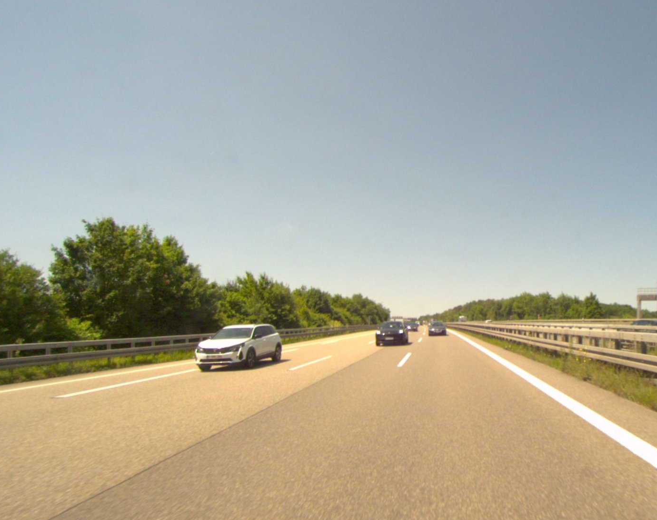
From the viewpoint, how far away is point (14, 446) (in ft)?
25.1

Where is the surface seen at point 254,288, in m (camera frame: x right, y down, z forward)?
(-6.63, 3.06, 46.91)

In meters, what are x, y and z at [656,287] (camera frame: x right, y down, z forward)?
(45.86, 3.24, 51.81)

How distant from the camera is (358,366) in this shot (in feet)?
53.0

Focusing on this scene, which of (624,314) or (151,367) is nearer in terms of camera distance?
(151,367)

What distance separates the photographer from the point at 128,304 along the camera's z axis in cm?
2575

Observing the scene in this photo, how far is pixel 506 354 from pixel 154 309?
21.5 metres

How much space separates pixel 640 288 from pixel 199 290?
56.1 meters

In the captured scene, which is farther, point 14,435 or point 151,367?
point 151,367

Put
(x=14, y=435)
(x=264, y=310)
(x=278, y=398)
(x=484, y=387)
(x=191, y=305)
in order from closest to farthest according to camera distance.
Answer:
1. (x=14, y=435)
2. (x=484, y=387)
3. (x=278, y=398)
4. (x=191, y=305)
5. (x=264, y=310)

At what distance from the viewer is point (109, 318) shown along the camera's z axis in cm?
2587

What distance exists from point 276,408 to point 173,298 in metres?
22.8

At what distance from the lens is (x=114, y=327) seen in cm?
2564

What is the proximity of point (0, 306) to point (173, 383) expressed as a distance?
855 cm

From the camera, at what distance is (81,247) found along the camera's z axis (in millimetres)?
26462

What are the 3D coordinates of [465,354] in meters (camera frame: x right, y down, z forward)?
(6.30, 4.25, 18.62)

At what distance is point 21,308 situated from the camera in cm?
1950

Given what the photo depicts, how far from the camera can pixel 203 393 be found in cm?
1171

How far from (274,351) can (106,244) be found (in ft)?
41.0

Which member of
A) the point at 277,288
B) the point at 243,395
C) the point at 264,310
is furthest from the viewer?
the point at 277,288

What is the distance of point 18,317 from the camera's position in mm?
20449

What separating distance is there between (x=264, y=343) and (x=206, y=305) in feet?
53.3

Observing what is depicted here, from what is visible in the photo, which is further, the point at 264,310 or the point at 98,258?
the point at 264,310
